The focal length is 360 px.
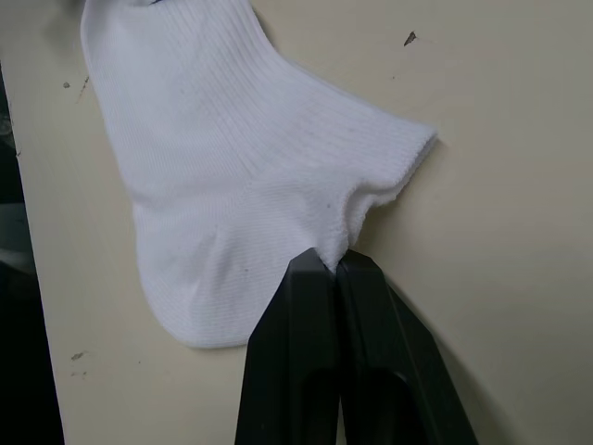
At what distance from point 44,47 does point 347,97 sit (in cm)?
18.7

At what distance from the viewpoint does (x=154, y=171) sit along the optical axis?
0.134 meters

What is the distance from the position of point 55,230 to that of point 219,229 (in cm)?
8.0

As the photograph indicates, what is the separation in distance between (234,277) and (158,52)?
11.3cm

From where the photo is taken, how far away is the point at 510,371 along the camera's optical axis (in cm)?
8.3

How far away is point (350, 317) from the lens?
0.066m

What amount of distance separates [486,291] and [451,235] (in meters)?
0.016

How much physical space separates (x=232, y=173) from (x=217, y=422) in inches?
2.93

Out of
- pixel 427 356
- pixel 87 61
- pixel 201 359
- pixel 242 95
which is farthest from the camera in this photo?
pixel 87 61

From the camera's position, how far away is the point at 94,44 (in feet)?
0.593

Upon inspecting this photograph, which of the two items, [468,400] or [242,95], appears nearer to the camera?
[468,400]

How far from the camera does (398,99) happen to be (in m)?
0.113

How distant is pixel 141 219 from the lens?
0.132m

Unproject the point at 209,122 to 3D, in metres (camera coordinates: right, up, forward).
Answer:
(-0.032, 0.036, 0.133)

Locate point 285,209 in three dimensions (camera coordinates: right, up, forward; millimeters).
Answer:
(-3, 4, 106)

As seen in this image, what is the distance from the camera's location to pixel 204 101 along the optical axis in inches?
5.44

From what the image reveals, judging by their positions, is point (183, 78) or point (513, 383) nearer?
point (513, 383)

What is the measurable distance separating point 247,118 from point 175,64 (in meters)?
0.050

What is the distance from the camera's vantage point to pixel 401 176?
0.097 metres

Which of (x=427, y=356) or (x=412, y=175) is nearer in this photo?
(x=427, y=356)

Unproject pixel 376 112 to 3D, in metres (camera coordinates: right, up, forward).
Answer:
(0.025, 0.033, 0.109)

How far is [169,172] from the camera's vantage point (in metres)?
0.131

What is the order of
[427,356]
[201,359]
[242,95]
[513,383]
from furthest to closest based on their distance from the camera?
[242,95], [201,359], [513,383], [427,356]
